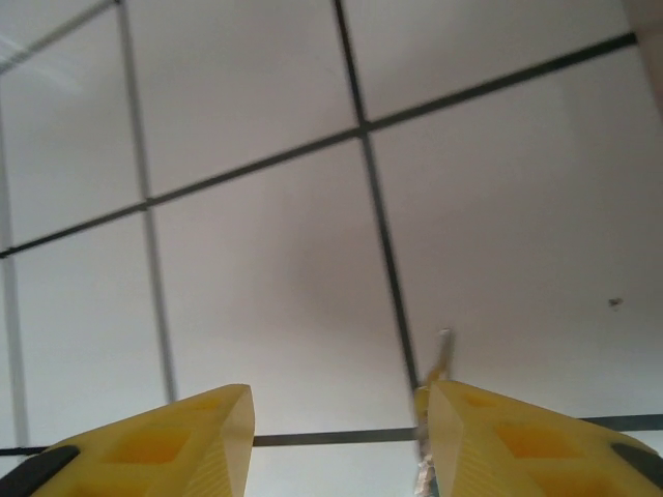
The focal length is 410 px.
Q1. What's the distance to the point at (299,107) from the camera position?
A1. 15 centimetres

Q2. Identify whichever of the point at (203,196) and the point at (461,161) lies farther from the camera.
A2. the point at (203,196)

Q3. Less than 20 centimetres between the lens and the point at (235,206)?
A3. yes

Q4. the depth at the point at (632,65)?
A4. 11 centimetres

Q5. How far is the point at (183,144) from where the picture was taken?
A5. 17 centimetres

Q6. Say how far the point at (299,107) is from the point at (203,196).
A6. 5 centimetres

